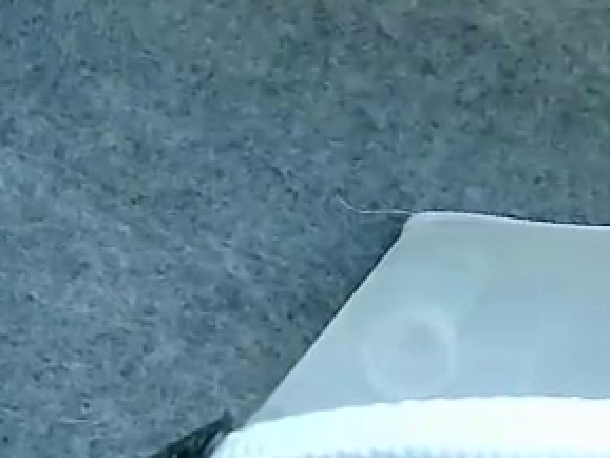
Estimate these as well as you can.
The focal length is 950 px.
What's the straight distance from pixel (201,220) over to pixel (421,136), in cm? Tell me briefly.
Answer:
Somewhere around 7.6cm.
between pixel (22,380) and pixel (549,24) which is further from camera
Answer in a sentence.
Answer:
It's pixel (549,24).
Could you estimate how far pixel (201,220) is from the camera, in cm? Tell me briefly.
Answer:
29.9cm from the camera.
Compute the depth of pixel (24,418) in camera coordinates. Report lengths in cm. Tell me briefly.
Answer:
About 27.9cm from the camera.
